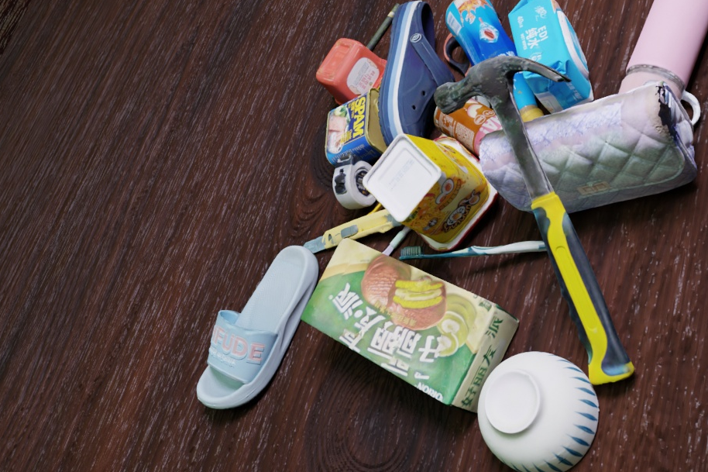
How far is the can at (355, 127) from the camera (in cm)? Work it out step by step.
Opposite edges: (372, 88), (372, 163)
True size across the line of sight ≈ 10.7 cm
Size in pixels = 163 − 88 = 75 px
Focal length ≈ 710 px
Depth = focal length × true size ÷ size in pixels = 710 × 10.7 ÷ 75 = 101.3 cm
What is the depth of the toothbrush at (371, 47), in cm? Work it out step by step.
Opposite edges: (399, 6), (349, 88)
True size across the line of sight ≈ 15.3 cm
Size in pixels = √((399 − 349)² + (88 − 6)²) = 96 px
Depth = focal length × true size ÷ size in pixels = 710 × 15.3 ÷ 96 = 113.2 cm
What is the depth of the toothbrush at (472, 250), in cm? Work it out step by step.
Opposite edges: (400, 253), (545, 246)
True size across the line of sight ≈ 16.3 cm
Size in pixels = √((545 − 400)² + (253 − 246)²) = 145 px
Depth = focal length × true size ÷ size in pixels = 710 × 16.3 ÷ 145 = 79.8 cm
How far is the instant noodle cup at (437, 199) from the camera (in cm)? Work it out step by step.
Opposite edges: (387, 147), (476, 222)
True size across the line of sight ≈ 13.4 cm
Size in pixels = √((476 − 387)² + (222 − 147)²) = 116 px
Depth = focal length × true size ÷ size in pixels = 710 × 13.4 ÷ 116 = 82.0 cm
